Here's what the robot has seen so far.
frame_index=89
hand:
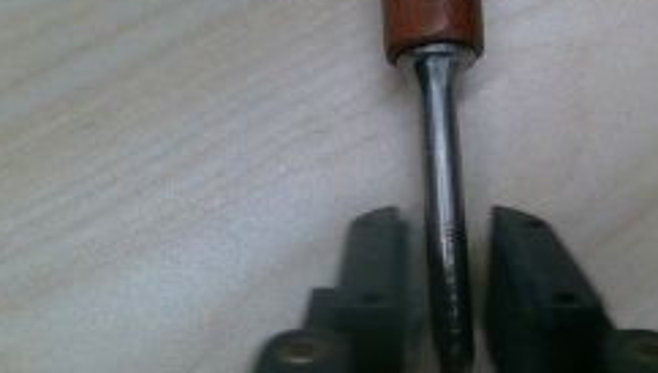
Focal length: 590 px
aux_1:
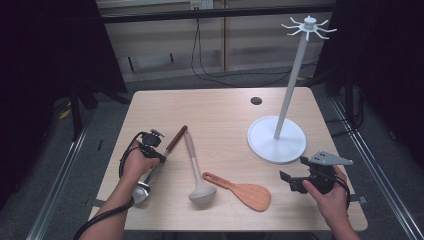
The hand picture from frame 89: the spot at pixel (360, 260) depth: 3.2 inches.
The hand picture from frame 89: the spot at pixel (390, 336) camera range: 2.8 inches.
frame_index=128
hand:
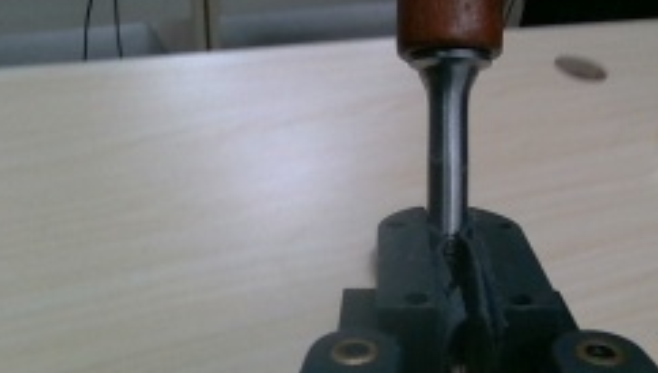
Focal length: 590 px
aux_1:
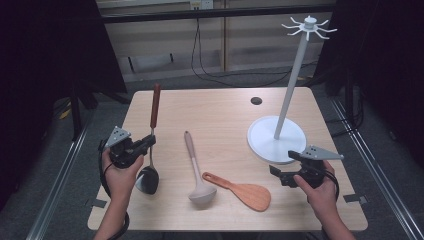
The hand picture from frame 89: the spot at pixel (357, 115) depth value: 4.6 inches.
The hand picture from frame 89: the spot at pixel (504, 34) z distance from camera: 4.5 inches.
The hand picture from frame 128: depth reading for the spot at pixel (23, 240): 12.0 inches.
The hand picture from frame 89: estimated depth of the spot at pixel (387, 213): 3.7 inches.
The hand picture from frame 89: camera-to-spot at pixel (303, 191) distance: 4.5 inches.
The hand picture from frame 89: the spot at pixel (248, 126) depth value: 4.6 inches.
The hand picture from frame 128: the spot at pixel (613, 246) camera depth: 12.9 inches.
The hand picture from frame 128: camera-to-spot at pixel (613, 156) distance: 16.0 inches.
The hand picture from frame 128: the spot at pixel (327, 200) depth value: 13.6 inches.
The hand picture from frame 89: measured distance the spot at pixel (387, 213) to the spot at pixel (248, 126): 1.5 inches.
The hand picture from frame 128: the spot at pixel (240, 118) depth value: 16.0 inches.
